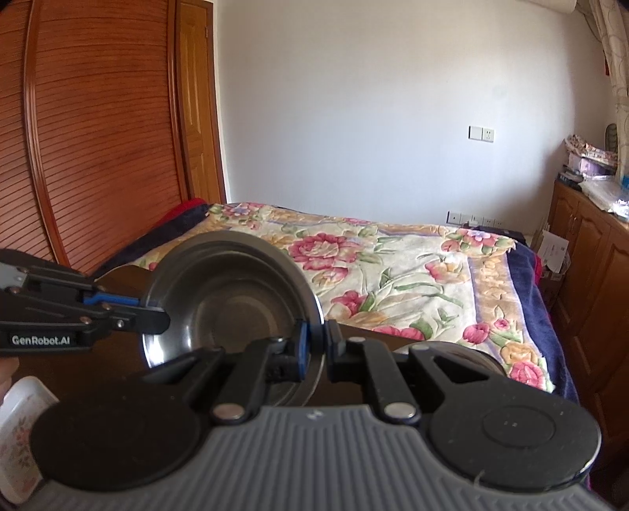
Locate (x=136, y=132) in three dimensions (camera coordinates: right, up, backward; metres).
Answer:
(-0.727, 0.513, -0.932)

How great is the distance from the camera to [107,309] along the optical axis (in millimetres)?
138

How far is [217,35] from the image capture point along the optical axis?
1.736 meters

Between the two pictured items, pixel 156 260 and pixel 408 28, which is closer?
pixel 156 260

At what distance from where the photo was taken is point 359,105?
170.8 cm

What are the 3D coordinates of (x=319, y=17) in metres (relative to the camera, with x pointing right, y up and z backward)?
(0.021, 1.644, -1.470)

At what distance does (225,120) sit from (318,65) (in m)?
0.877

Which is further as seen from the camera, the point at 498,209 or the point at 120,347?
the point at 498,209

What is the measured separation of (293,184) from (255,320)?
207.0 centimetres

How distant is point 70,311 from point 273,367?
122 mm

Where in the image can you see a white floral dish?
(20, 409)

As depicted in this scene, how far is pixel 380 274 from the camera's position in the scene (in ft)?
3.088

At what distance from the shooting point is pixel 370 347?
0.089m

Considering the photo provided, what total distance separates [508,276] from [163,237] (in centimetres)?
131.4

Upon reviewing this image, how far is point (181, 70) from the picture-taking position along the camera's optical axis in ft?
3.356

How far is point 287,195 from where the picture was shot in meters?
2.212

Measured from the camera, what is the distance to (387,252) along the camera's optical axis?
41.88 inches

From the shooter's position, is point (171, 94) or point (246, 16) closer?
point (171, 94)
